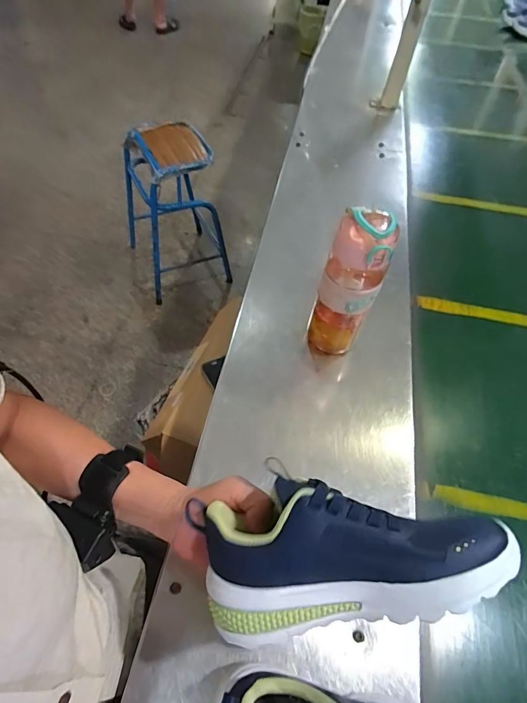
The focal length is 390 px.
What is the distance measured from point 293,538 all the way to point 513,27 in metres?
2.04

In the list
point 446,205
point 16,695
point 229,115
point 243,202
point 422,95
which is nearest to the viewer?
point 16,695

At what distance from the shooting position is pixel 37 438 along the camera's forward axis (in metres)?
0.32

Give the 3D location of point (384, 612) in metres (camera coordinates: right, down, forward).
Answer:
(0.076, 0.166, 0.230)

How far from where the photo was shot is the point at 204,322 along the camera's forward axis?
1.48 metres

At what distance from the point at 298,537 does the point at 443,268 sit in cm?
80.6

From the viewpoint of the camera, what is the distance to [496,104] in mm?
1343

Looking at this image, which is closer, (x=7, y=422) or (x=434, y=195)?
(x=7, y=422)

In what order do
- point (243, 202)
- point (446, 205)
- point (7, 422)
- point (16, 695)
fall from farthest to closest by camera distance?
point (243, 202)
point (446, 205)
point (7, 422)
point (16, 695)

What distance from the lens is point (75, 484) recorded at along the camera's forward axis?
320 mm

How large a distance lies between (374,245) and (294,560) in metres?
0.34

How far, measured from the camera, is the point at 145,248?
5.443ft

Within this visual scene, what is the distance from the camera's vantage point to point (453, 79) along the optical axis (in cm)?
134.5

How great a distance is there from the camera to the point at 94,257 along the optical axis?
162.5cm

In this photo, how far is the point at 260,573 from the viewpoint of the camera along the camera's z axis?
238 mm

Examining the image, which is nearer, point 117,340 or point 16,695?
point 16,695

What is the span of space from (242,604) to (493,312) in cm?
66.2

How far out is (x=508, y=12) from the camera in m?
1.64

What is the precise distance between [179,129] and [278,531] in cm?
144.1

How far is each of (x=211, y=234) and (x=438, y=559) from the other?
1.50 metres

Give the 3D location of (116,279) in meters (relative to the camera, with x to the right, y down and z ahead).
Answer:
(-0.598, -0.273, 1.574)

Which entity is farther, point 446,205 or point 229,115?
point 229,115

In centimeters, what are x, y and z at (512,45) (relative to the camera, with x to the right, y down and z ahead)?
(84.9, -103.5, 160.2)
